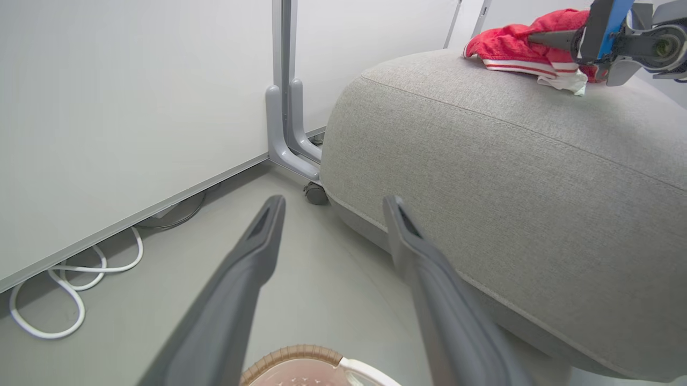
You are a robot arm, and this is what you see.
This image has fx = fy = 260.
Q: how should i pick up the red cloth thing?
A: pinch a fold of the fabric firmly and lift it slowly, since it's soft and floppy.
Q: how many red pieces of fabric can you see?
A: just one
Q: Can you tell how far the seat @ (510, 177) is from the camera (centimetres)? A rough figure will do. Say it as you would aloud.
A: Twenty-nine centimetres
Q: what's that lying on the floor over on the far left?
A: a white cable
